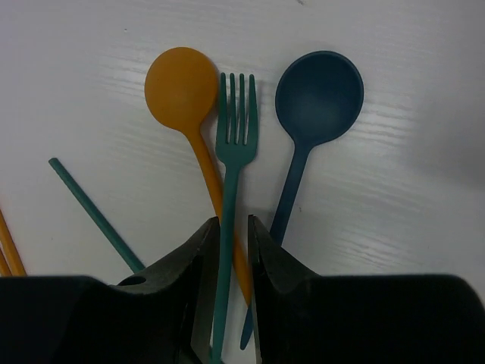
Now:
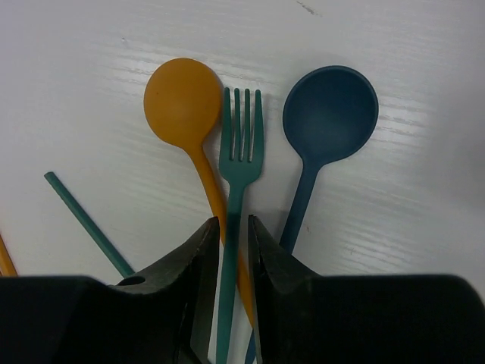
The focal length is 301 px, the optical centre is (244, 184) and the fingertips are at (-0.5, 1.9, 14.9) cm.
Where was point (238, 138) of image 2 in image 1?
[233, 122]
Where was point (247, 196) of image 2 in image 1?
[242, 178]
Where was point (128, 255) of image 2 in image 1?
[131, 241]
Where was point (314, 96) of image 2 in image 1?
[304, 80]
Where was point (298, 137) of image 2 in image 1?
[290, 120]
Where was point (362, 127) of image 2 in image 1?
[348, 109]
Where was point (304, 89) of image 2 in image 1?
[294, 74]
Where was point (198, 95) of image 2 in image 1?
[195, 81]
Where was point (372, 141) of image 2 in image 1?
[359, 124]
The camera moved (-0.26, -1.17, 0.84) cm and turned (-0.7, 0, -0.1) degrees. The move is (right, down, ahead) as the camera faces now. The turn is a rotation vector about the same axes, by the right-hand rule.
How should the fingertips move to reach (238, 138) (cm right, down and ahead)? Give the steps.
Match in image 1: (233, 122)
Lens distortion: small
Corrected for the turn = (233, 122) rotated by (0.7, 0, 0.1) degrees = (233, 118)
Shift in y = 118 − 138 = -20 px
Pixels from centre = 118 − 184 = -66 px
Depth = (focal length × move down − pixels from centre × move ahead) / shift = (301 × (-1.17) − (-66) × 0.84) / (-20) = (-352.17 − (-55.44)) / (-20) = -296.73 / (-20) = 14.8 cm
Right of the camera = (x − centre x) × depth / focal length = (238 − 244) × 14.8 / 301 = -0.3 cm
Down from the camera = (y − centre y) × depth / focal length = (138 − 184) × 14.8 / 301 = -2.3 cm
Offset = (right, down, depth) − fingertips = (-0.3, -2.3, 14.8) − (-0.5, 1.9, 14.9) = (0.2, -4.2, -0.1) cm
If I closed now, would that point be between the fingertips? no
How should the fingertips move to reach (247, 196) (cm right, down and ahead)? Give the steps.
Match in image 1: (242, 178)
Lens distortion: small
Corrected for the turn = (242, 178) rotated by (0.7, 0, 0.1) degrees = (242, 174)
Shift in y = 174 − 196 = -22 px
Pixels from centre = 174 − 184 = -10 px
Depth = (focal length × move down − pixels from centre × move ahead) / shift = (301 × (-1.17) − (-10) × 0.84) / (-22) = (-352.17 − (-8.4)) / (-22) = -343.77 / (-22) = 15.6 cm
Right of the camera = (x − centre x) × depth / focal length = (247 − 244) × 15.6 / 301 = 0.2 cm
Down from the camera = (y − centre y) × depth / focal length = (196 − 184) × 15.6 / 301 = 0.6 cm
Offset = (right, down, depth) − fingertips = (0.2, 0.6, 15.6) − (-0.5, 1.9, 14.9) = (0.7, -1.3, 0.7) cm
If I closed now, would that point be between the fingertips? maybe
